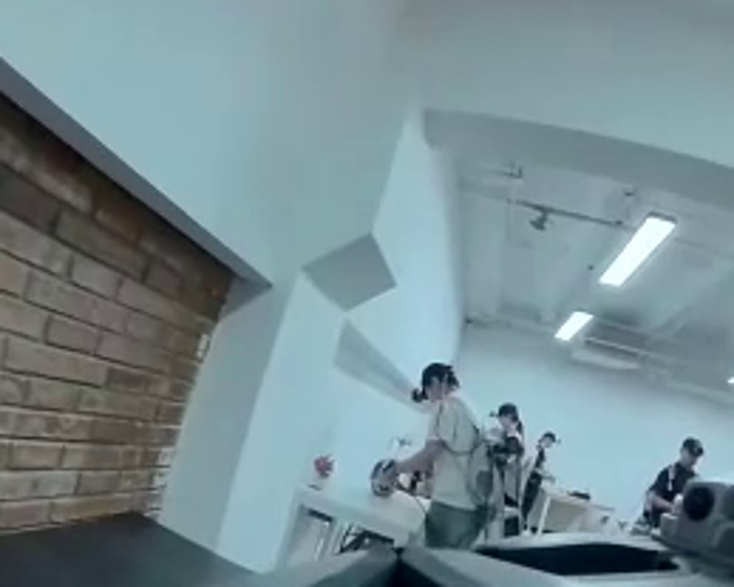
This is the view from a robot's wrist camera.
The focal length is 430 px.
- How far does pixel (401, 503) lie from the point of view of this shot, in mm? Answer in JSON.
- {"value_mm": 2039}
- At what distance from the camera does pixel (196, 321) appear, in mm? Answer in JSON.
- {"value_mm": 1039}
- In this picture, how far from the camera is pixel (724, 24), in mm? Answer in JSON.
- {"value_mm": 1163}
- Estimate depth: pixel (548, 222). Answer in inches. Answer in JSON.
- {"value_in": 131.5}
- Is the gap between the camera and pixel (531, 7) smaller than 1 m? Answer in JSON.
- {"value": false}
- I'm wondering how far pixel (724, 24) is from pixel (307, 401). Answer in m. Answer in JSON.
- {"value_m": 2.005}
